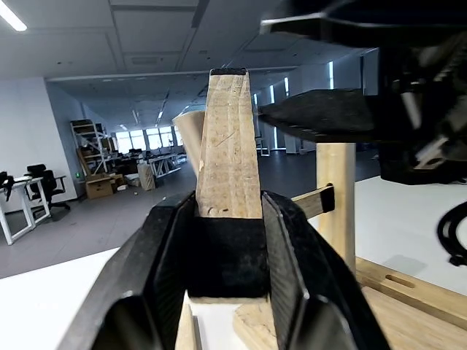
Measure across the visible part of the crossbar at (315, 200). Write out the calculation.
Physical span ≈ 2.5 cm
Edges: (312, 192), (321, 214)
Span in the image = √((321 − 312)² + (214 − 192)²) = 24 px
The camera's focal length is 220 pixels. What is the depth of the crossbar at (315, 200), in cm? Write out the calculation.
Depth = focal length × physical span ÷ span in the image = 220 × 2.5 ÷ 24 = 22.9 cm
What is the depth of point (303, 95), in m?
0.110
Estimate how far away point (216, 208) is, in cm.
8.8
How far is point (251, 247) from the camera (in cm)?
8.2
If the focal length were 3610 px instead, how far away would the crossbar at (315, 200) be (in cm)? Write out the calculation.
Depth = focal length × physical span ÷ span in the image = 3610 × 2.5 ÷ 24 = 376.0 cm
